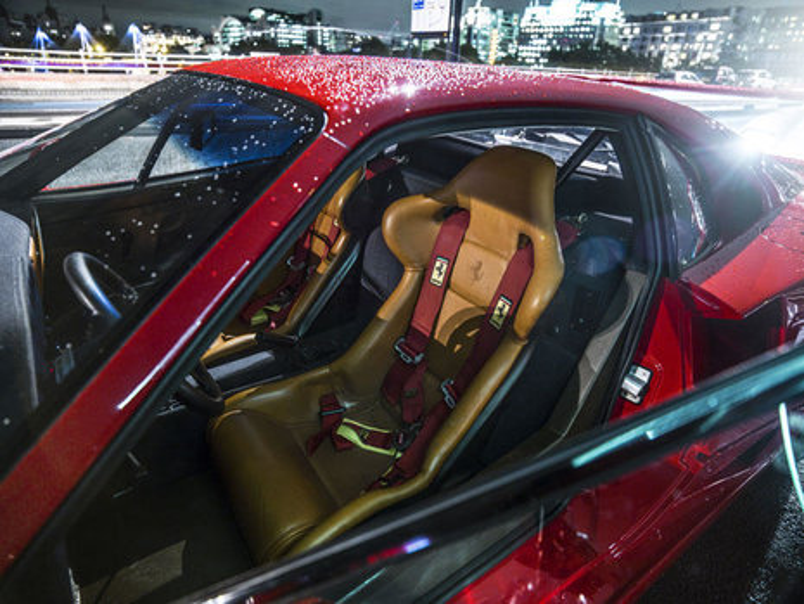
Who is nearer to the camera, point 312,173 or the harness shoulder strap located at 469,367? point 312,173
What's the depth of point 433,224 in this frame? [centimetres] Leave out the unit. 135.9
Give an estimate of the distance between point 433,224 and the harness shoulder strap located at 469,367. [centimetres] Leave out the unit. 33.6
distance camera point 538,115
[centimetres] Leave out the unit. 102.1
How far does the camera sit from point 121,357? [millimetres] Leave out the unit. 726
